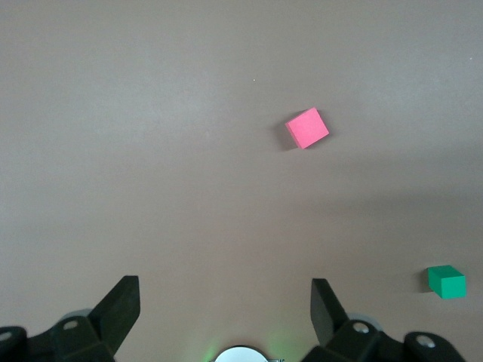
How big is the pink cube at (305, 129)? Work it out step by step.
Actual size ≈ 6.4 cm
Endpoints: (292, 137), (321, 120)
Size in pixels = √((321 - 292)² + (137 - 120)²) = 34 px
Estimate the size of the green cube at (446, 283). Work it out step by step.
Actual size ≈ 6.9 cm
Endpoints: (445, 266), (448, 298)
Size in pixels = √((448 - 445)² + (298 - 266)²) = 32 px
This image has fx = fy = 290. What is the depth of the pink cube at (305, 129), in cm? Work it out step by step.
Depth = focal length × actual size / size in pixels = 290 × 6.4 / 34 = 54.6 cm
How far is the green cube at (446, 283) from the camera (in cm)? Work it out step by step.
Depth = focal length × actual size / size in pixels = 290 × 6.9 / 32 = 62.5 cm
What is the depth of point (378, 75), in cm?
59.4
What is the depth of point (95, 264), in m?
0.704
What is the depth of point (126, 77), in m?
0.620
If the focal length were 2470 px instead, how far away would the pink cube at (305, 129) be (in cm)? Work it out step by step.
Depth = focal length × actual size / size in pixels = 2470 × 6.4 / 34 = 464.9 cm
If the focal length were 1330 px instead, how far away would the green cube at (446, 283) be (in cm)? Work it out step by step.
Depth = focal length × actual size / size in pixels = 1330 × 6.9 / 32 = 286.8 cm
